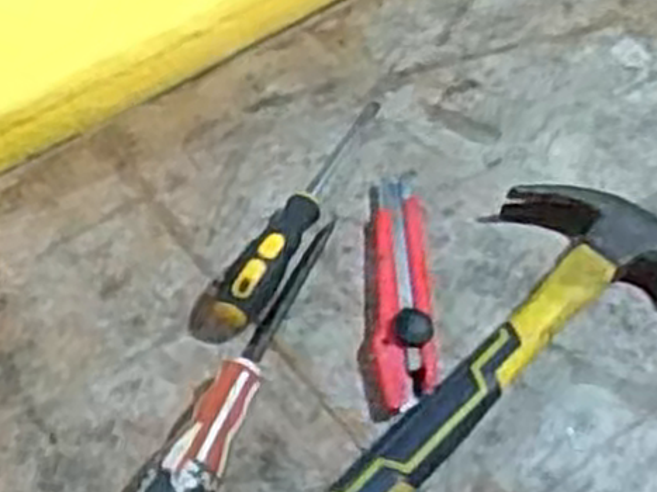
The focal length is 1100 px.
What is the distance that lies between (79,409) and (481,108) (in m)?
0.315

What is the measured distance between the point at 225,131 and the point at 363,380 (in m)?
0.186

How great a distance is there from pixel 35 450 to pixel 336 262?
0.201 m

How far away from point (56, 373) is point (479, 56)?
0.340 metres

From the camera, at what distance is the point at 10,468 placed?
0.566 metres

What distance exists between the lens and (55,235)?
646 mm

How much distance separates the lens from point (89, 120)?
2.263ft

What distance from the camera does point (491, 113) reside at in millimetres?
715

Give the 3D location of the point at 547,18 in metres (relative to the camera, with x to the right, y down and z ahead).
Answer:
(0.147, -0.155, 0.759)

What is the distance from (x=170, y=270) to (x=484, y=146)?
0.698 feet

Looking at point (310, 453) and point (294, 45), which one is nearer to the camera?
point (310, 453)

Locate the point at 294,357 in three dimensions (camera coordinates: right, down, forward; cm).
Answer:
(-2.0, 6.1, 62.1)

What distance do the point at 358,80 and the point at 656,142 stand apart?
0.187m

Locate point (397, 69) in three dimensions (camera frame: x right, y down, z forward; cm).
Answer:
(4.5, -11.6, 72.4)

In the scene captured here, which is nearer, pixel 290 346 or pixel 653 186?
pixel 290 346

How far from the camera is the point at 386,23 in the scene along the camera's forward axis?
0.752 m

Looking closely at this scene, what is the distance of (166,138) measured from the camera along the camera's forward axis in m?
0.690

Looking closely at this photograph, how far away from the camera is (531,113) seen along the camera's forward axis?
71.8 centimetres

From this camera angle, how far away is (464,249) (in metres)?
0.667

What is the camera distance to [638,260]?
2.117 feet
